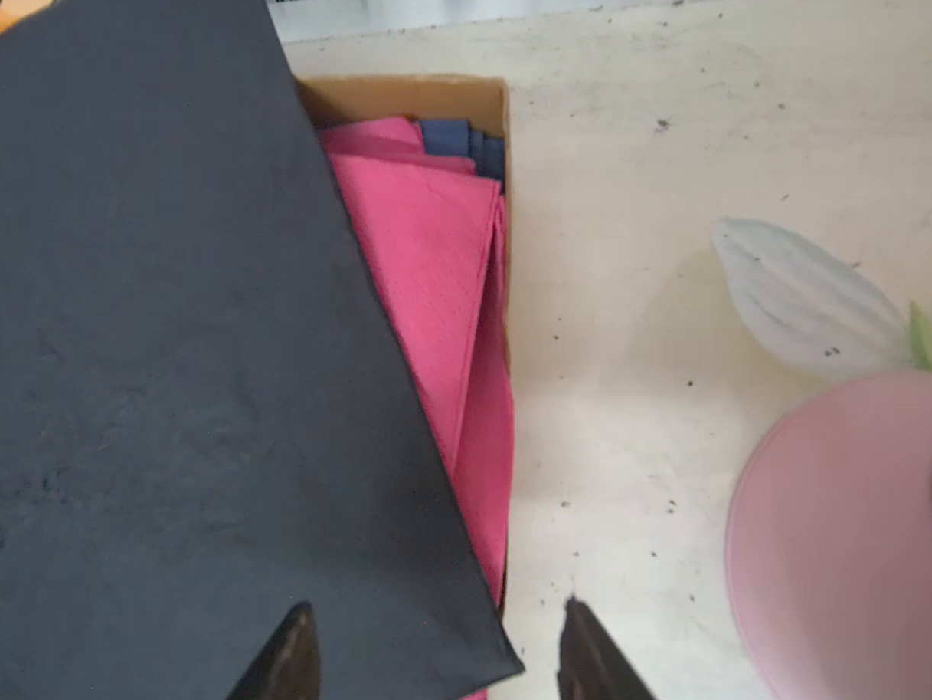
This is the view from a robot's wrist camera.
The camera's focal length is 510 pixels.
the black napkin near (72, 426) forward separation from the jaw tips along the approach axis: 0.05m
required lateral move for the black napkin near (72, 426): left
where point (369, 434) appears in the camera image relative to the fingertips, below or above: above
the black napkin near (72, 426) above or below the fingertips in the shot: above
